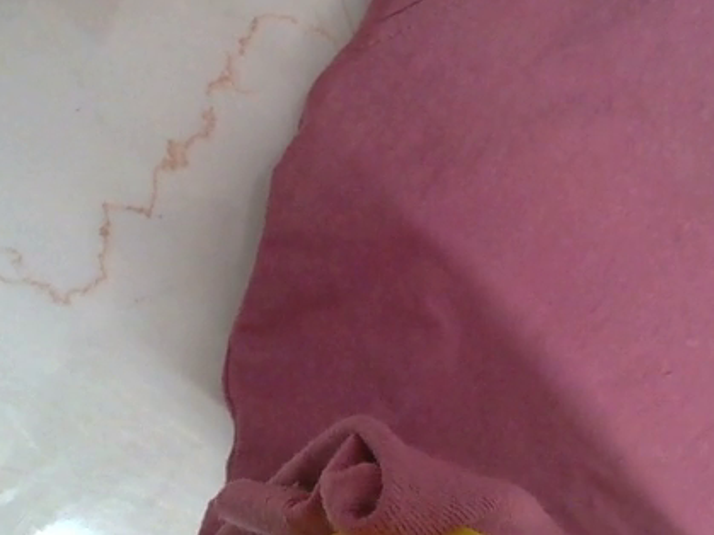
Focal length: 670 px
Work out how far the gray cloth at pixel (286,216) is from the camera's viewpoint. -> not in this picture
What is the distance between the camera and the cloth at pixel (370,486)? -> about 3.3 in
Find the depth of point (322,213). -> about 7.1 in
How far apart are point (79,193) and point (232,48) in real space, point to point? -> about 2.0 in
